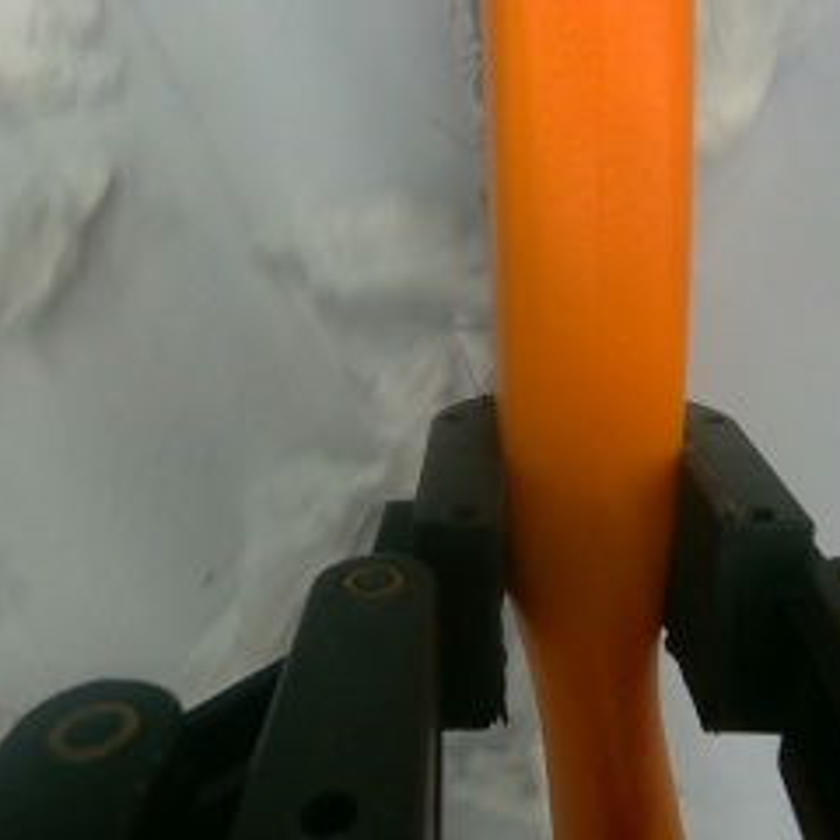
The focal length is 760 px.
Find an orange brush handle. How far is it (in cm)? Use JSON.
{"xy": [586, 57], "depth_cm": 7.7}
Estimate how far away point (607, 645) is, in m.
0.09
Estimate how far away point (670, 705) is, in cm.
17.6
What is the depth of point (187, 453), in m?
0.18
